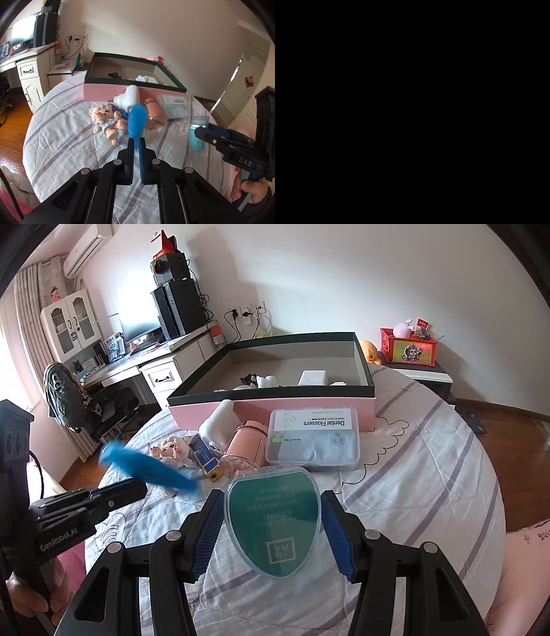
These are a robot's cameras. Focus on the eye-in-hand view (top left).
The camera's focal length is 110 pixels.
(1) depth of the pink pouch @ (154, 113)
I need it in m.
Solution: It's 0.200 m away.
(2) Camera distance of the pig doll @ (107, 119) in m?
Solution: The depth is 0.164 m.
(3) I wonder if the striped bedspread @ (69, 134) is further away from the camera than the blue hairbrush @ (136, 121). Write 1 for yes and 0 for no.
Solution: 1
(4) Hey, which is nearer the camera, pixel (202, 115) or pixel (154, 160)?
Solution: Pixel (154, 160), by the look of it.
(5) How far away from the viewer does pixel (139, 52) sit in m?
Solution: Roughly 1.254 m from the viewpoint.
